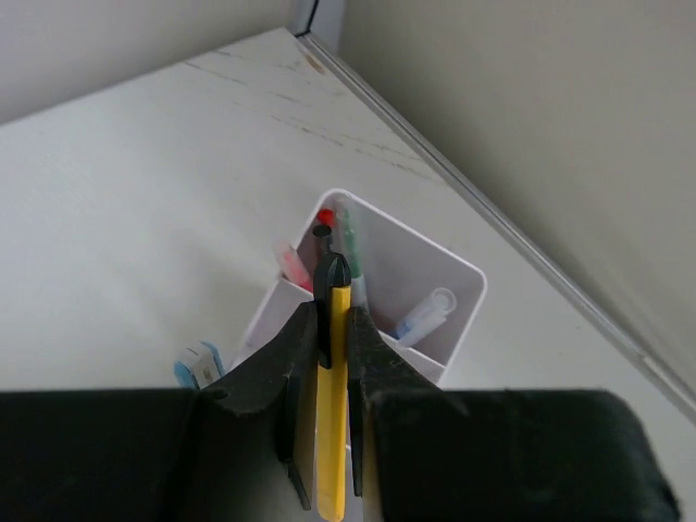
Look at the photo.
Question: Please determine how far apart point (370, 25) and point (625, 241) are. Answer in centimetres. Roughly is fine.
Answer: 37 cm

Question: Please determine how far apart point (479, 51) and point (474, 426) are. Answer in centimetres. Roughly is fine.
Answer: 46 cm

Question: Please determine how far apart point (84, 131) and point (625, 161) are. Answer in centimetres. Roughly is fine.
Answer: 45 cm

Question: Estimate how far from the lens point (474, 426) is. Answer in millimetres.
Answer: 33 mm

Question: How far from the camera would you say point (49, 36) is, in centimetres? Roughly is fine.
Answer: 30 cm

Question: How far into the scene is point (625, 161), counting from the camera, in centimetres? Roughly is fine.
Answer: 37 cm

